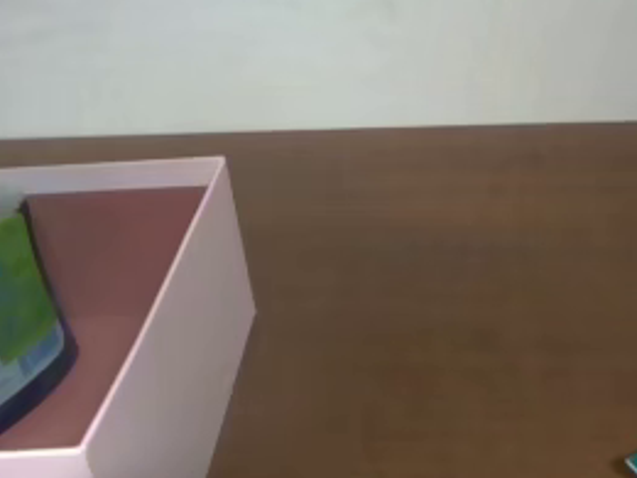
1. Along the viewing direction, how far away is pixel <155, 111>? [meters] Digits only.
0.673
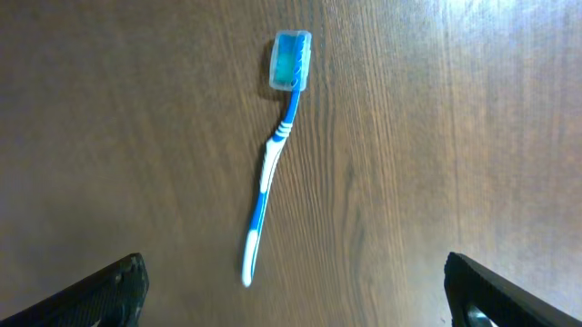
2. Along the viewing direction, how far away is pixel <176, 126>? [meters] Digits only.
0.212
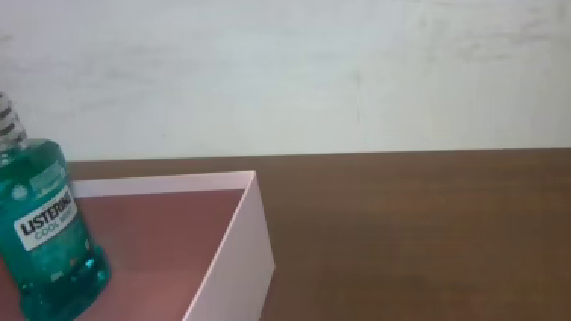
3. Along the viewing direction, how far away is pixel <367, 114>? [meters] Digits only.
0.616
